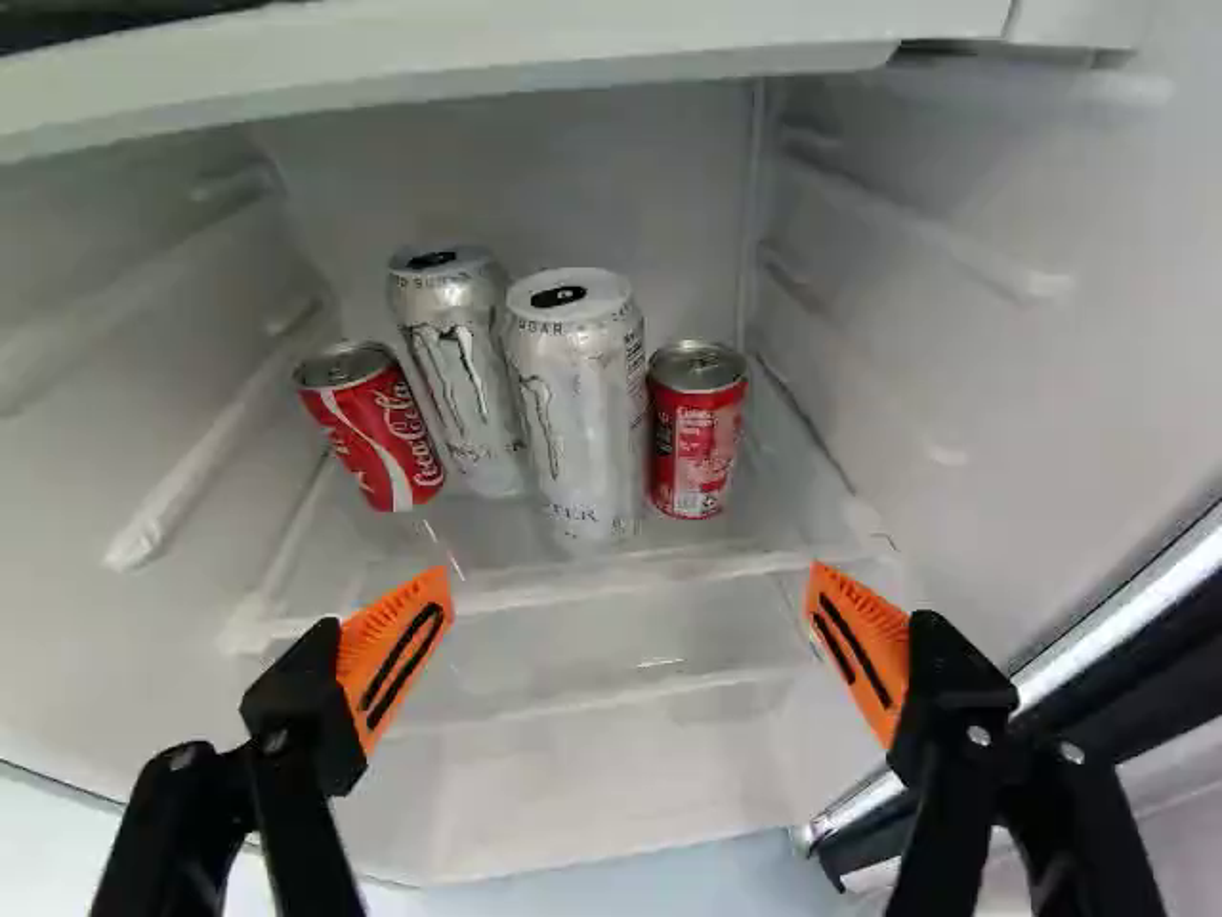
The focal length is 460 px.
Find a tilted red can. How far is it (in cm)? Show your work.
Location: (369, 428)
Edge pixels: (334, 348), (406, 510)
Apparent size = sqrt((406 - 334)^2 + (510 - 348)^2) = 177 px
Physical size ≈ 11.2 cm
Distance from the camera = focal length * physical size / apparent size = 460 * 11.2 / 177 = 29.1 cm
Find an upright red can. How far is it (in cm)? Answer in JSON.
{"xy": [695, 436], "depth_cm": 25.7}
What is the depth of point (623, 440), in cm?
23.2
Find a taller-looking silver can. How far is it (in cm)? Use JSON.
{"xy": [575, 409], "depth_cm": 20.8}
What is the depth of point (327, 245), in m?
0.361
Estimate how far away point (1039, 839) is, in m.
0.100
